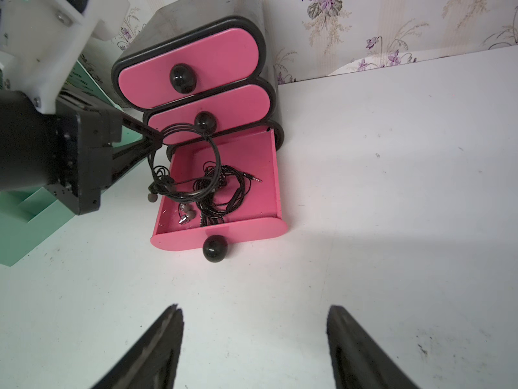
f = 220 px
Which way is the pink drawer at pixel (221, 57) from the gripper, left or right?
Confirmed: left.

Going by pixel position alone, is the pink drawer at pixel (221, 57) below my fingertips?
No.

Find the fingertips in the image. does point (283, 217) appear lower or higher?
Point (283, 217) is higher in the image.

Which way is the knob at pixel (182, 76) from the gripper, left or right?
Confirmed: left.

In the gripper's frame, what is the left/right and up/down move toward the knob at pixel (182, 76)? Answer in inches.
The sideways and vertical offset from the gripper's axis to the knob at pixel (182, 76) is 3.1 inches left and 3.5 inches up.

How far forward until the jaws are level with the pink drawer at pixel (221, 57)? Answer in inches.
That'd be 8.8 inches.

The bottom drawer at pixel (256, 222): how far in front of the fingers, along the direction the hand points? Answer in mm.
Approx. 149 millimeters.

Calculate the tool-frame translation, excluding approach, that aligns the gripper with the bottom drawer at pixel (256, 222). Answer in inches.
The gripper should go 0.2 inches right and 2.1 inches down.

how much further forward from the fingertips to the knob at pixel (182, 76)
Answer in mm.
About 212 millimeters, forward only.

